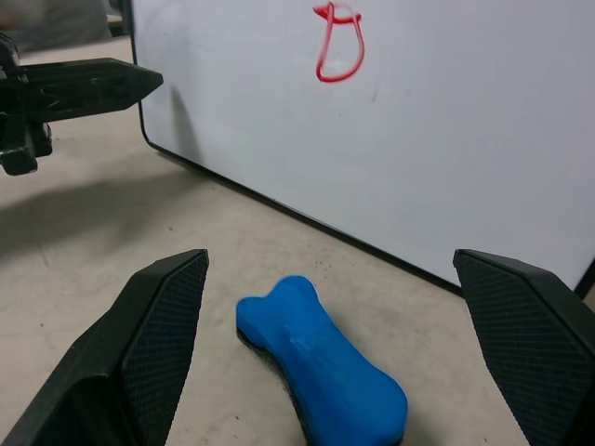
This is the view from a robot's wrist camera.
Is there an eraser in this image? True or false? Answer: true
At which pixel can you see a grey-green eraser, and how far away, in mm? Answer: not in frame
